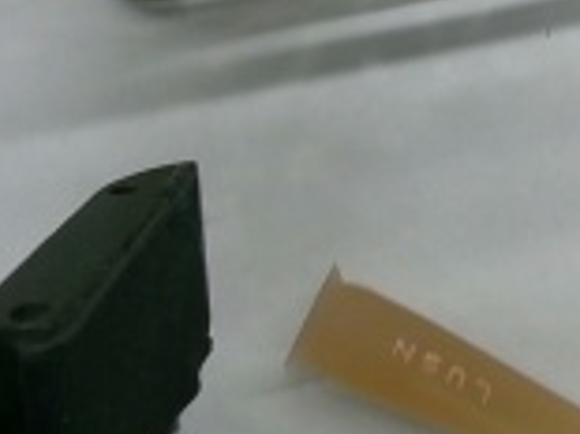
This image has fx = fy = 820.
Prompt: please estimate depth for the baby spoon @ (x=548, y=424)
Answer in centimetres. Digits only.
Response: 15.2

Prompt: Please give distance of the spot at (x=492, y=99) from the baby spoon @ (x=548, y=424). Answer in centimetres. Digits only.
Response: 6.8

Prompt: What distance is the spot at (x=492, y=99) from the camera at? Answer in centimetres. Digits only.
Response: 17.2

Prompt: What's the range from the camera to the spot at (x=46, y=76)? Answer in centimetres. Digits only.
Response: 17.5

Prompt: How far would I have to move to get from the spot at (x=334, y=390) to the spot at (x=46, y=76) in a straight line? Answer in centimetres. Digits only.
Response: 8.7

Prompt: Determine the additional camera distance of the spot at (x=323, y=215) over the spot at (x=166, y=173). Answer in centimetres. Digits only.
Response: 7.3

